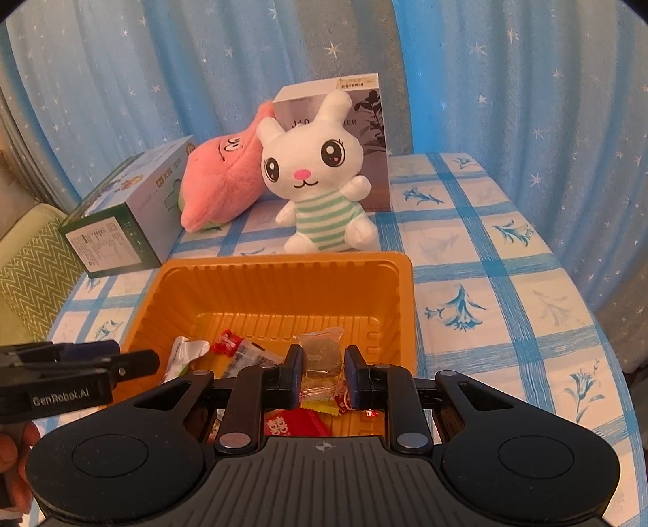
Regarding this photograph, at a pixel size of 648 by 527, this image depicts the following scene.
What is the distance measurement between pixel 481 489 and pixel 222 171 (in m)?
0.460

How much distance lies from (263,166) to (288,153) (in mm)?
46

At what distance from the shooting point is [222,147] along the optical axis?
42.5cm

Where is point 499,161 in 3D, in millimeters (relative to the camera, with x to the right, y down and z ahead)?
(359, -243, 509)

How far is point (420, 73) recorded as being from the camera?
462 mm

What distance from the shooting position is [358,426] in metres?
0.238

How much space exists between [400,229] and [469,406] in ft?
1.159

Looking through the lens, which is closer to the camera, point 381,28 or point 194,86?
point 381,28

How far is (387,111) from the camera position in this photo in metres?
0.502

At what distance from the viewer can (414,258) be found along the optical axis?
1.162ft

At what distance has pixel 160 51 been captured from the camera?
19.67 inches

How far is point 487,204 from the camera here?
1.315 ft

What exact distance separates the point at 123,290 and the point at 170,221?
0.467ft

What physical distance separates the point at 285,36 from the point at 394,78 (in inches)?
9.39

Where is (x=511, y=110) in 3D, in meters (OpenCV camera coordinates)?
(0.353, -0.319, 0.422)

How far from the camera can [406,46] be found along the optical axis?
0.422 m

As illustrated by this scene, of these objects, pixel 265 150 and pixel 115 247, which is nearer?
pixel 265 150

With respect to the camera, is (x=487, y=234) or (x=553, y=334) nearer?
(x=553, y=334)

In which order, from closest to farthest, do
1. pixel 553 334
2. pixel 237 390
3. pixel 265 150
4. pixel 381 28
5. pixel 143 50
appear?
1. pixel 237 390
2. pixel 553 334
3. pixel 265 150
4. pixel 381 28
5. pixel 143 50

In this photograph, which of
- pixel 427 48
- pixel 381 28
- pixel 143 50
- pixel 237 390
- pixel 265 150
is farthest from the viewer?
pixel 143 50

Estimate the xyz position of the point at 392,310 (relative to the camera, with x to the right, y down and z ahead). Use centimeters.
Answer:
(5.9, 2.6, 25.7)

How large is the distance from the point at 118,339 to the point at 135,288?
9.9cm

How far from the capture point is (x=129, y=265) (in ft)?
1.444
